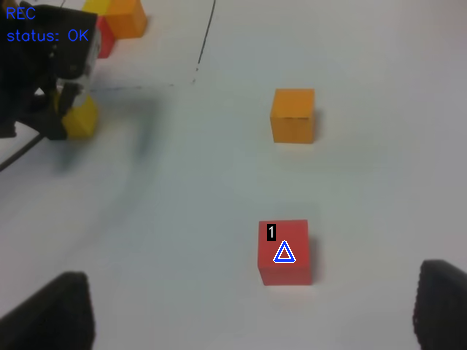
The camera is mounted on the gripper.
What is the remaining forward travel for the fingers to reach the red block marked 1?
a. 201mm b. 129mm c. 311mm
a. 201mm

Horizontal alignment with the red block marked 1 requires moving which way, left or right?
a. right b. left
a. right

